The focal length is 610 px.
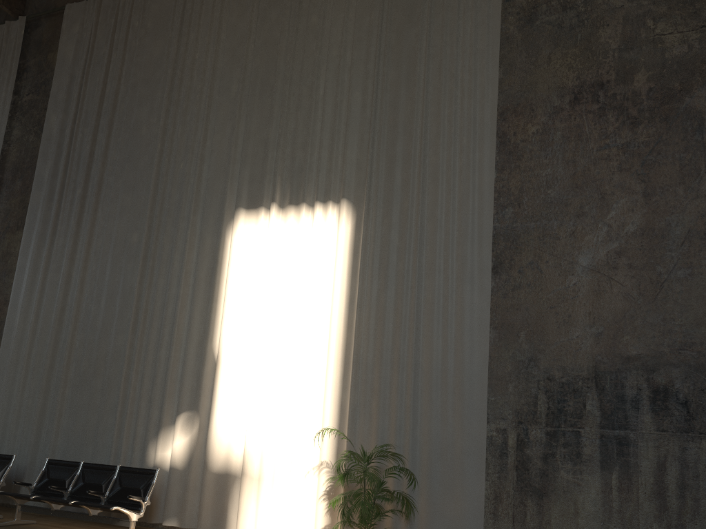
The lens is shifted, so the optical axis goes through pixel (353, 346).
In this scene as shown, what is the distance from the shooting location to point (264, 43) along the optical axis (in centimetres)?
893

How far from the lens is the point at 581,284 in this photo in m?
6.76

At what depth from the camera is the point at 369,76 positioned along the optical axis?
8.14 meters

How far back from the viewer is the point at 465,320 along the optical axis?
6974mm

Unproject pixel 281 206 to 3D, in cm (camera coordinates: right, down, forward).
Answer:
(-98, -191, 830)

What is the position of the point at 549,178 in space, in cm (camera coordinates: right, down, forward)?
(231, -197, 712)

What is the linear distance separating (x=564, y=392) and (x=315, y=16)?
6.31 metres

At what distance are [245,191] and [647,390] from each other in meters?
5.73

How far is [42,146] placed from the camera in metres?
10.3

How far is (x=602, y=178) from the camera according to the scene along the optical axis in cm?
690

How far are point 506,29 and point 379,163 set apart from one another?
233 cm

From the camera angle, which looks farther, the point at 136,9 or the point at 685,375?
the point at 136,9

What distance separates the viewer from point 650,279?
6.50m

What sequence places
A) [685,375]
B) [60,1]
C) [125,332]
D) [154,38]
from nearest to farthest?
[685,375] → [125,332] → [154,38] → [60,1]

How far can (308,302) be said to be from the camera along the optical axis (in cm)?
777

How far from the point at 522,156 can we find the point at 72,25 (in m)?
8.42

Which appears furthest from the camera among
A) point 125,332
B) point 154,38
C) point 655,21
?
point 154,38

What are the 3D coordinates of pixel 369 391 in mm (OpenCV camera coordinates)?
(194, 543, 7270)

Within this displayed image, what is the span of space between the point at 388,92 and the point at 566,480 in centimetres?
534

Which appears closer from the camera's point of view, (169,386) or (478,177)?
(478,177)

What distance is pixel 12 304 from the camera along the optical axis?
979 cm

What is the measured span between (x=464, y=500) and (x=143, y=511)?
3675 millimetres

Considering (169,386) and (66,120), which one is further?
(66,120)
